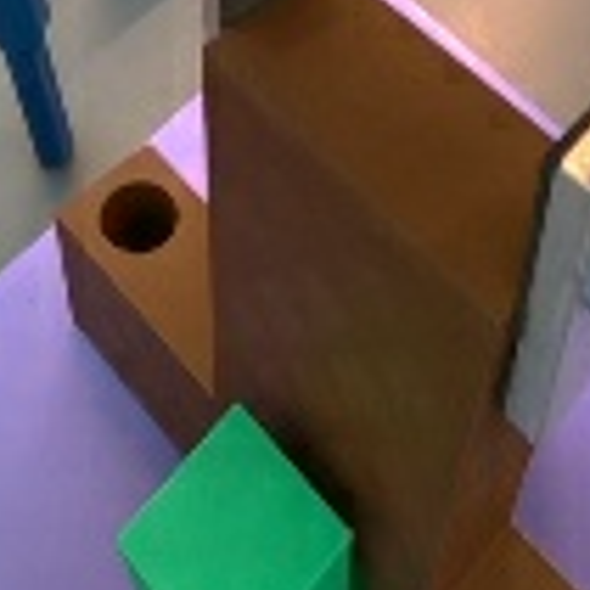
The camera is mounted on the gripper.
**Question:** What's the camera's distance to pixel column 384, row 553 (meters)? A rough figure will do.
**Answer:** 0.17 meters.

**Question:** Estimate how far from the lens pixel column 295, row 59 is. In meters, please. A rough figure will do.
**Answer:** 0.15 meters.

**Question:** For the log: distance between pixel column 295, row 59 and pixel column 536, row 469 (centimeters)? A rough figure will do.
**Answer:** 11 centimeters.

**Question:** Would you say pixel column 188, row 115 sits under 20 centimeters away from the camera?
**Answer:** Nope.

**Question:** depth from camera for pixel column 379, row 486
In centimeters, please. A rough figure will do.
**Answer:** 16 centimeters.

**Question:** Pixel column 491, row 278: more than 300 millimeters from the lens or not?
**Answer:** Nope.

